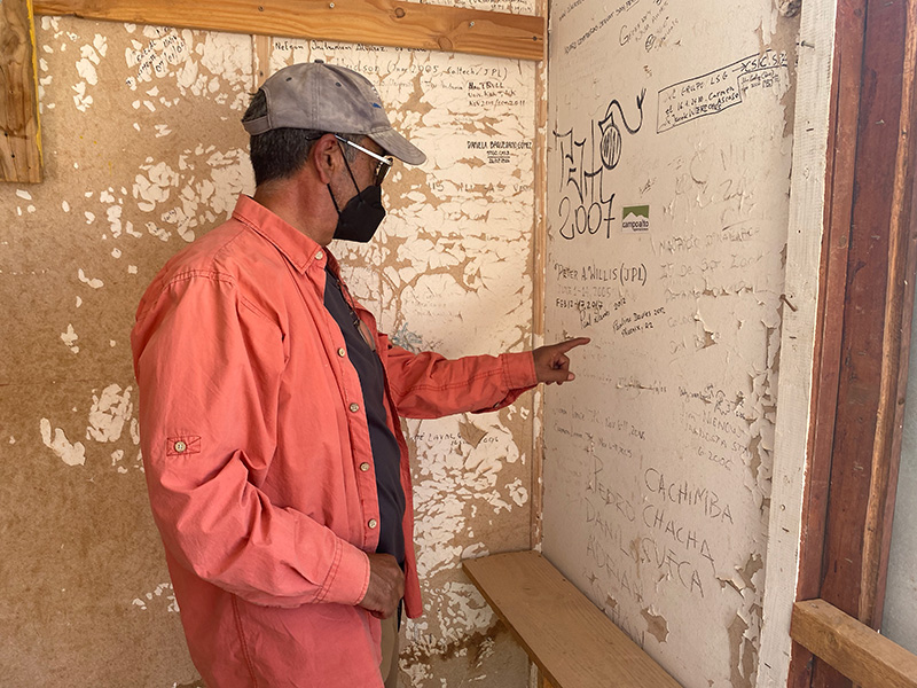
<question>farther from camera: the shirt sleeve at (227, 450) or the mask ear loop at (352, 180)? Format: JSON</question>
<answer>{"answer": "mask ear loop"}</answer>
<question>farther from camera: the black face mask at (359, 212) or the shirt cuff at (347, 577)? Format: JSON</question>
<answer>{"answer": "black face mask"}</answer>
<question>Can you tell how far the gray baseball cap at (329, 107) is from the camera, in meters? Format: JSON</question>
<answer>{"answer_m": 1.138}</answer>
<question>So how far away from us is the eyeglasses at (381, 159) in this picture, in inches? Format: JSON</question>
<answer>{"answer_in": 47.3}</answer>
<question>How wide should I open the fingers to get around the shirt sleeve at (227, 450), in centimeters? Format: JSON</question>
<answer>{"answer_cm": 16.6}</answer>
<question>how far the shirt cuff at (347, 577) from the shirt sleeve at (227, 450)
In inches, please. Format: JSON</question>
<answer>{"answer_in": 8.9}</answer>
